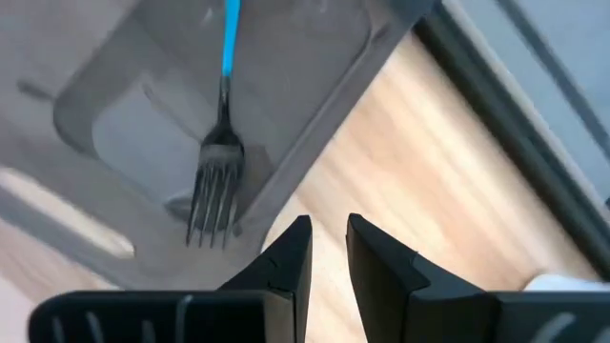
> What planar move lines the claw up with the fork near (221, 151), no forward motion? I need it in metres. Use a full sentence.
You point straight at the fork near (221, 151) after moving 0.059 metres to the left and 0.004 metres up.
> How much further along its pointing direction must the tool tip go to reach the level of the fork near (221, 151)? I need it in metres. Use a full sentence.
For the fingertips to be even with the fork near (221, 151), the arm must advance 0.079 metres.
